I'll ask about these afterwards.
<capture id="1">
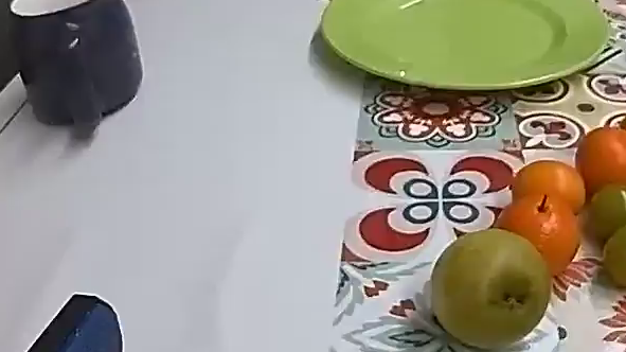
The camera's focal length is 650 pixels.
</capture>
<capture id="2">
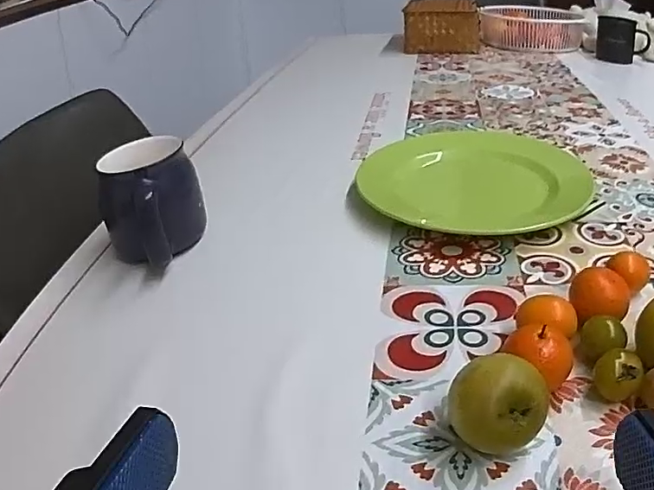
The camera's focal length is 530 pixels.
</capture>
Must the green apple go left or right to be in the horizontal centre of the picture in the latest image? left
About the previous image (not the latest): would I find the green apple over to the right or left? right
